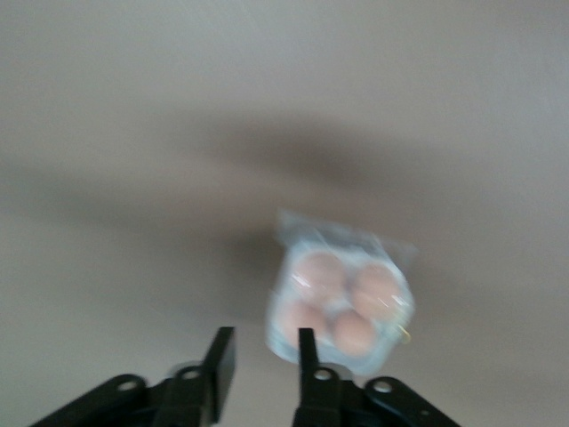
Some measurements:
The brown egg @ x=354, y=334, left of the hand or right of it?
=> right
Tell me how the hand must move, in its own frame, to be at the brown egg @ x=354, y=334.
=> right 67 mm, then down 47 mm, then forward 123 mm
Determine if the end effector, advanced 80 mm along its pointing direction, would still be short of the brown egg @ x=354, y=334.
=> yep
